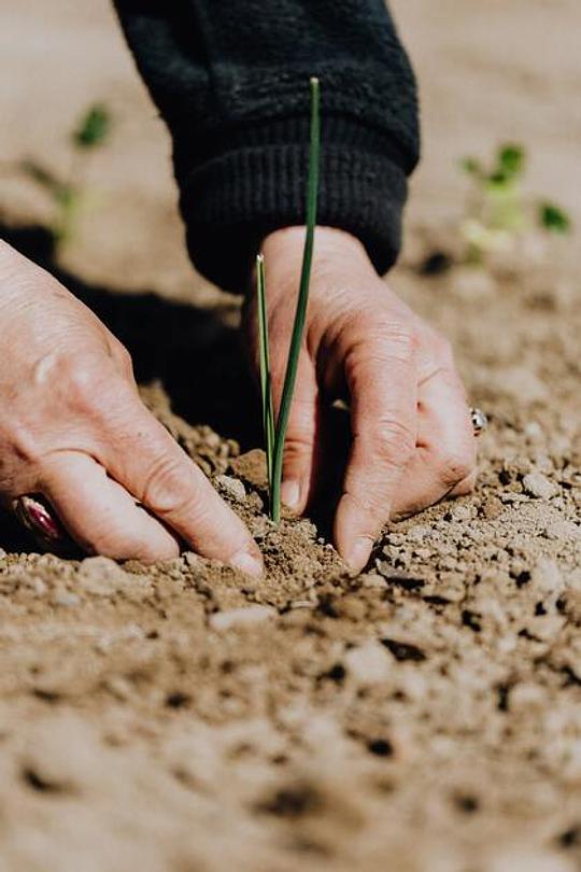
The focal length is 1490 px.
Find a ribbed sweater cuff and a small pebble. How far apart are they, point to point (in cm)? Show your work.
Ribbed sweater cuff: pixel (278, 193), depth ≈ 60.7 cm
Small pebble: pixel (241, 617), depth ≈ 46.9 cm
Difference across the image ≈ 15.6 cm
Depth difference = 60.7 − 46.9 = 13.8 cm
Straight-line distance = √(difference across the image² + depth difference²) = √(15.6² + 13.8²) = 20.8 cm
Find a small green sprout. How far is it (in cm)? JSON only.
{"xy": [298, 323], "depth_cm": 49.7}
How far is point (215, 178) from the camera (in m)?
0.615
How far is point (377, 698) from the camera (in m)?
0.440
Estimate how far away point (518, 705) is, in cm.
43.8
